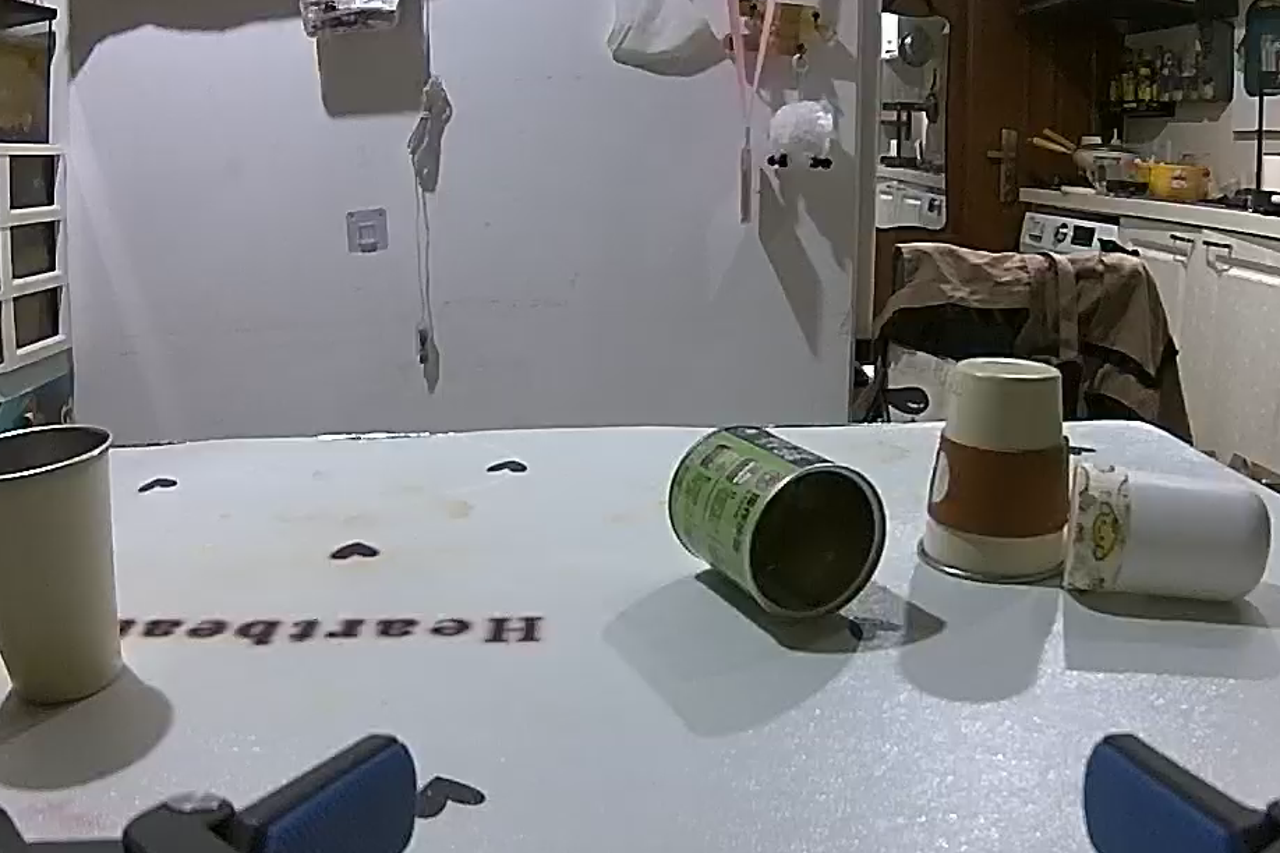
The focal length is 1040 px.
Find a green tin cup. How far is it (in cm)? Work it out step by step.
Pixel: (787, 521)
Edges: (673, 479), (875, 570)
Size in the image = √((875 - 673)² + (570 - 479)²) = 222 px
Actual size ≈ 10.7 cm
Depth = focal length × actual size / size in the image = 1040 × 10.7 / 222 = 50.1 cm
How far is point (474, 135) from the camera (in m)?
1.269
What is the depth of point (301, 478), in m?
0.668
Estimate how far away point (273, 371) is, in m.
1.317
